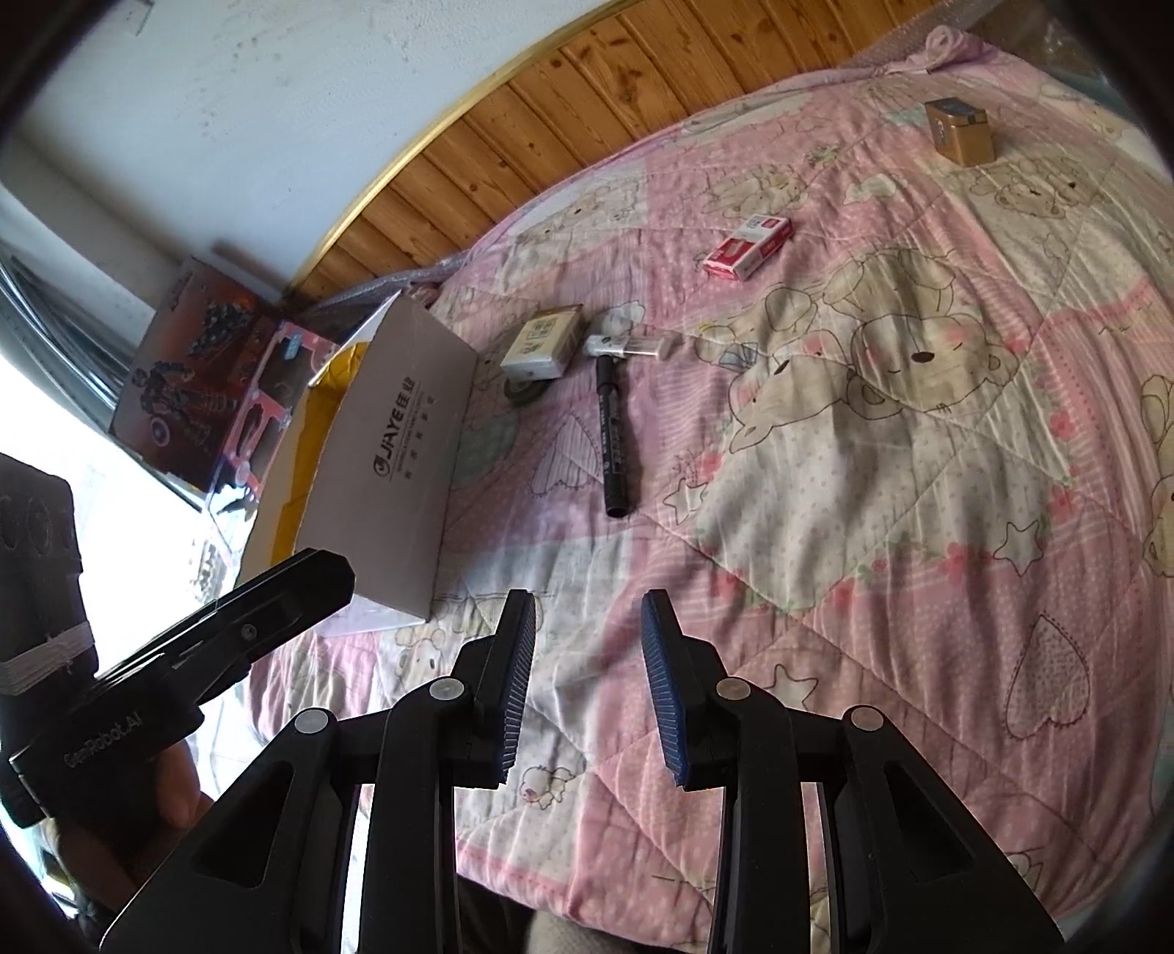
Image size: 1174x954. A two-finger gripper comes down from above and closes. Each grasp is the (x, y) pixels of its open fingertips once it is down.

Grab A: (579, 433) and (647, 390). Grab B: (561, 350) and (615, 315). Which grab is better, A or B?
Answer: A

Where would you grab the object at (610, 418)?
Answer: [[592, 419], [630, 398]]

